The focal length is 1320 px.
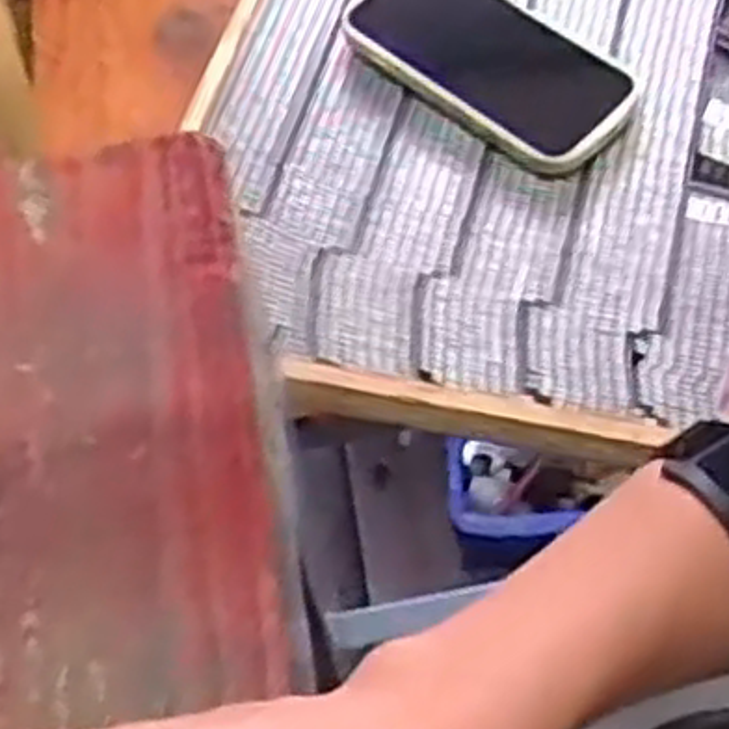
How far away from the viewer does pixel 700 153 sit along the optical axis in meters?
0.69

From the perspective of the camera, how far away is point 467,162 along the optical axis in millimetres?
703

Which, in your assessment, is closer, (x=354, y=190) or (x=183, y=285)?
(x=183, y=285)

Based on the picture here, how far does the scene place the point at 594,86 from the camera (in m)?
0.71

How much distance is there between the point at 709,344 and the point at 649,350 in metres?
0.03

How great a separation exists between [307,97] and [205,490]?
38.8 cm

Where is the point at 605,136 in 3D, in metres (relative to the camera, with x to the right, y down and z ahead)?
(0.130, -0.123, 0.698)

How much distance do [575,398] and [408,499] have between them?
52.5 centimetres

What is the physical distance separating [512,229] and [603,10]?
168mm

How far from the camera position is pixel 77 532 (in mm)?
398

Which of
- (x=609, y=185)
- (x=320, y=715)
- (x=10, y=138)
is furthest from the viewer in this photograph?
(x=10, y=138)

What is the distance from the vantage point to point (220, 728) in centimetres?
32.7

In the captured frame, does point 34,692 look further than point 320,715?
Yes

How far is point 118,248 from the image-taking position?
45.1 cm

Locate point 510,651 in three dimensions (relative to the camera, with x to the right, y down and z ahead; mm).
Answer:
(38, 75, 347)

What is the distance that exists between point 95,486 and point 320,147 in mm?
356

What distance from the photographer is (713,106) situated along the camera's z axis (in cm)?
71.2

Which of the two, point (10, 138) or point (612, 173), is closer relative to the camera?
point (612, 173)

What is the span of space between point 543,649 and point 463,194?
38.2 centimetres

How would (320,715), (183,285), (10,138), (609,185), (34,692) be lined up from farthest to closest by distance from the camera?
(10,138), (609,185), (183,285), (34,692), (320,715)

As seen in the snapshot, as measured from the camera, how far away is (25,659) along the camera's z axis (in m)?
0.38

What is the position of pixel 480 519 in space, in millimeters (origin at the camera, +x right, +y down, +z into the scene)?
(96, 127, 1087)

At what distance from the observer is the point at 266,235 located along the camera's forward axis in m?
0.68
